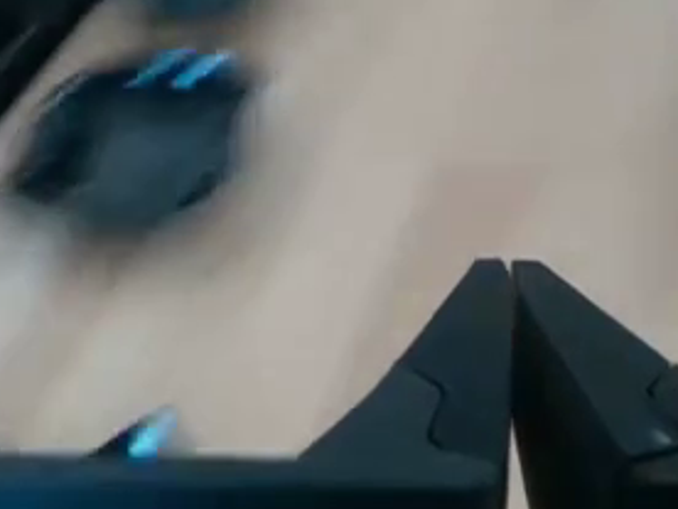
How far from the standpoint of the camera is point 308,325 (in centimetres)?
30.5

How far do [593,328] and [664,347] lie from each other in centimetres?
21.9

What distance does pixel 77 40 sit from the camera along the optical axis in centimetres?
38.8

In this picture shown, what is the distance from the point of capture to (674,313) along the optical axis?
0.286m

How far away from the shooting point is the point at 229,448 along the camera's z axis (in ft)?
0.933

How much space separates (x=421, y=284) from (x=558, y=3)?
0.162 metres

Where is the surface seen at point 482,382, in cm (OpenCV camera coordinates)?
(1.3, 1.1, 7.1)

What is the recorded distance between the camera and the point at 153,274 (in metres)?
0.322

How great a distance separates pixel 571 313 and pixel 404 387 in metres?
0.026

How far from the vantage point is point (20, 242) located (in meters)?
0.334

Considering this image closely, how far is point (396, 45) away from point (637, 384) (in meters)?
0.315

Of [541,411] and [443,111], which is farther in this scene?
[443,111]

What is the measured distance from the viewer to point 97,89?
0.326m

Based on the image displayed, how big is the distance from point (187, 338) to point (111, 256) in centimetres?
4.8

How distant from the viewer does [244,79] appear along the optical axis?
319 millimetres

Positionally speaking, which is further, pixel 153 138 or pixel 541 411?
pixel 153 138

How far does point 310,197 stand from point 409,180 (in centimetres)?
4.1

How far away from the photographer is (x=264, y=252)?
322mm

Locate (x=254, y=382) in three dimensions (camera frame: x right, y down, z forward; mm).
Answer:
(-29, 45, 297)

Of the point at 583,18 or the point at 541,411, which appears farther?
the point at 583,18

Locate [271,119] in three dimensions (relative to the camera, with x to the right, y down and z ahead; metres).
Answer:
(-0.029, -0.060, 0.352)
